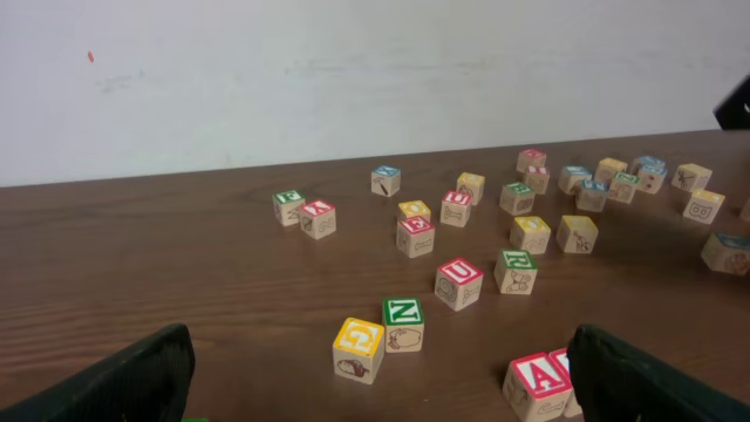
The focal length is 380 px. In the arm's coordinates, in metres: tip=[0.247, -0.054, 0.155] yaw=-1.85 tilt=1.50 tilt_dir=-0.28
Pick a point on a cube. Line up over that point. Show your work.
Cube: pixel (358, 344)
Going straight down, the gripper lands: below the picture
Error right in the picture ≈ -0.010 m
Error up in the picture ≈ 0.118 m
Picture right, in the arm's axes = (cos(yaw), sin(yaw)) = (cos(-1.85), sin(-1.85)) = (-0.276, -0.961)
Picture up, in the arm's axes = (-sin(yaw), cos(yaw)) = (0.961, -0.276)
Move = error right × picture right + error up × picture up = -0.010 × (-0.276, -0.961) + 0.118 × (0.961, -0.276) = (0.116, -0.023) m
Target = tip + move = (0.247, -0.054) + (0.116, -0.023) = (0.363, -0.077) m
Distance to move = √(0.116² + (-0.023)²) = 0.118 m
Lined up to begin with (within 0.02 m)? 0.118 ≥ 0.02, so no
